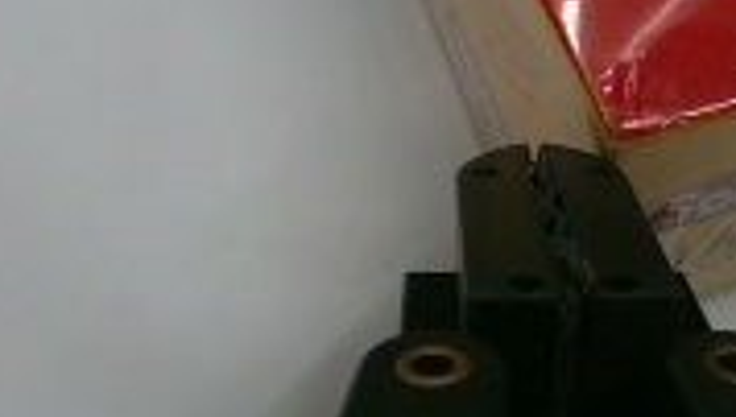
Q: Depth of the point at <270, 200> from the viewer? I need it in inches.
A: 6.1in.
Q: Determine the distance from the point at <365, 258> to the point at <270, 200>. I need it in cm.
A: 2.0cm.
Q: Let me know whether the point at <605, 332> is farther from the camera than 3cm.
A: Yep.
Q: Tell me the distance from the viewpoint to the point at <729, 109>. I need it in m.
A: 0.100m.
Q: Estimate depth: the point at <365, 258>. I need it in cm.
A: 14.8cm.
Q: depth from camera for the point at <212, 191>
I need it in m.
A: 0.157m.
